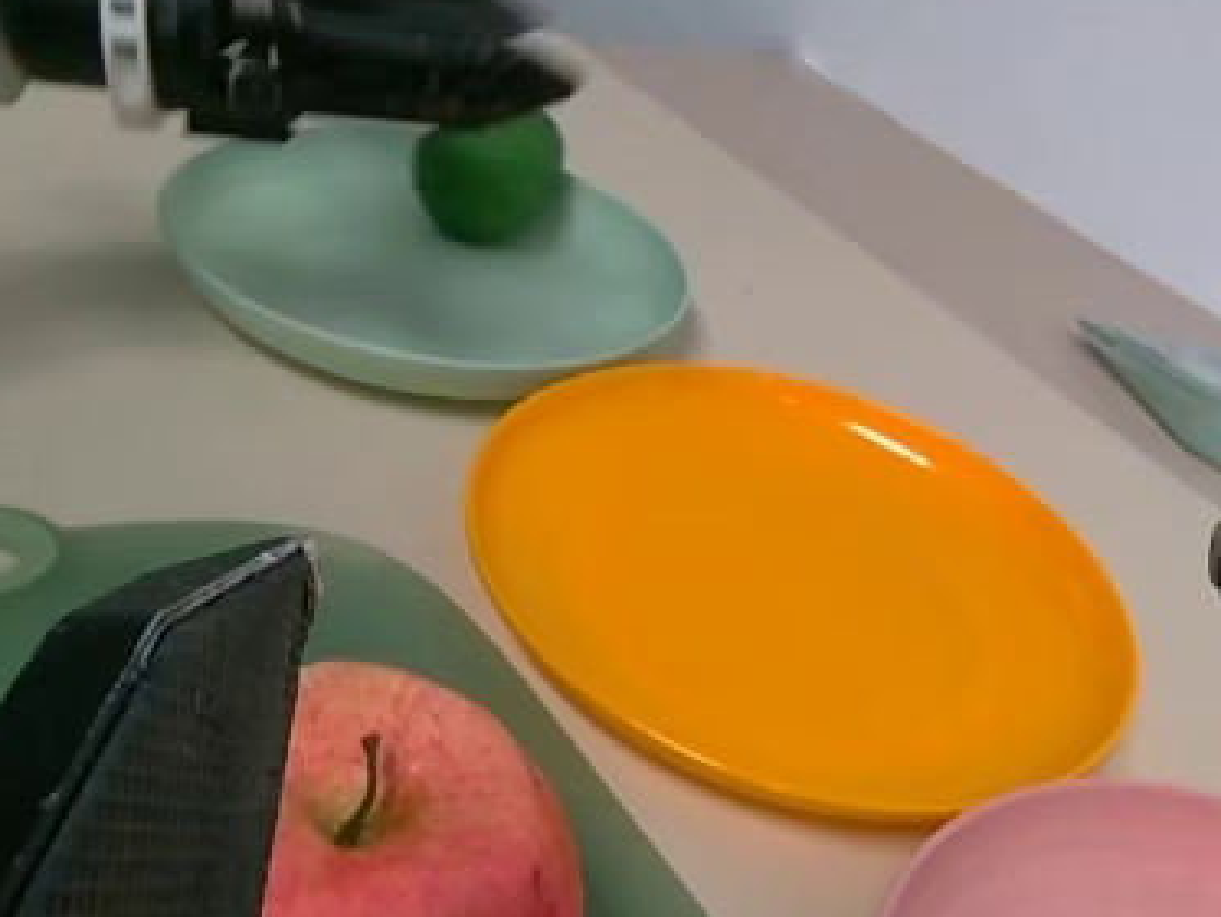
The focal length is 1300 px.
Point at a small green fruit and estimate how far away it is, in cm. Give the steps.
Location: (489, 171)
Edges: (418, 194), (564, 172)
Size in pixels = sqrt((564 - 418)**2 + (194 - 172)**2) = 148 px
Real size ~ 5.8 cm
Distance = focal length * real size / size in pixels = 1300 * 5.8 / 148 = 50.9 cm
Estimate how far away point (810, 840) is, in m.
0.306
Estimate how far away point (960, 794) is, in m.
0.323
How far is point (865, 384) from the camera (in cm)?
52.1
